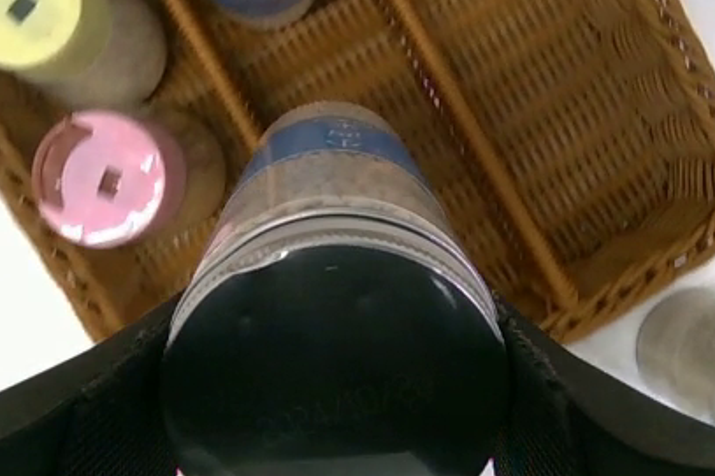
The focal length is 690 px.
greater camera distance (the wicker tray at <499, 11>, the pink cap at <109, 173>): the wicker tray
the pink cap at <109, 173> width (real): 51 mm
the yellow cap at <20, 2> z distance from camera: 234 mm
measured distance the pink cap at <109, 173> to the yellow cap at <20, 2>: 65 mm
